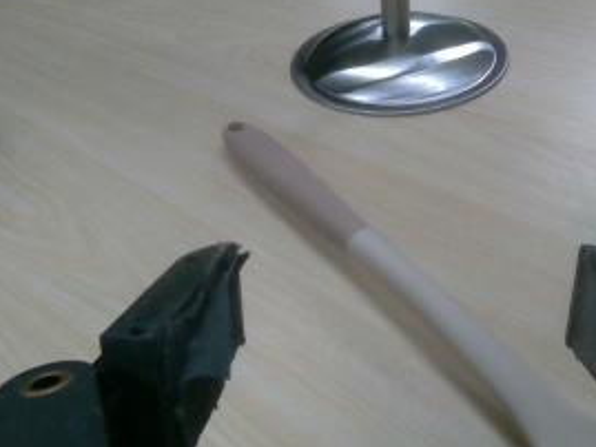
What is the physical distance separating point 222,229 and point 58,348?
0.275 ft

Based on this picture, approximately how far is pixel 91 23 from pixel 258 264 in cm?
35.6

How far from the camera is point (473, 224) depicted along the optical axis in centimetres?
21.4

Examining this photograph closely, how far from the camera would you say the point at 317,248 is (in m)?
0.219

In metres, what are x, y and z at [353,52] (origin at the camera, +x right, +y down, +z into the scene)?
(0.039, -0.118, 0.332)

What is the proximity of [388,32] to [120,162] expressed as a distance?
0.193m

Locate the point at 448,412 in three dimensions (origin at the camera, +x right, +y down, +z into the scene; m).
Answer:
(0.051, 0.064, 0.156)

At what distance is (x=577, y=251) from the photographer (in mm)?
193

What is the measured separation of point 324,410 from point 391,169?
5.26 inches

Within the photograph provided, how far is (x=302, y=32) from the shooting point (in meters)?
0.390

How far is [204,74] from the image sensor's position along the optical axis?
1.184 feet

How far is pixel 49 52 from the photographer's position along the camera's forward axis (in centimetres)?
42.6

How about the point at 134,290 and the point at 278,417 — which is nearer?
the point at 278,417

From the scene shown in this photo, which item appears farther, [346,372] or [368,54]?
[368,54]

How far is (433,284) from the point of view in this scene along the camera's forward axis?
183 mm

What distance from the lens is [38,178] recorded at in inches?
11.68

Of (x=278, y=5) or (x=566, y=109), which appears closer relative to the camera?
(x=566, y=109)

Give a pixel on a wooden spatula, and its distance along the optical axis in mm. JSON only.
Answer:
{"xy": [413, 284], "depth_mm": 188}
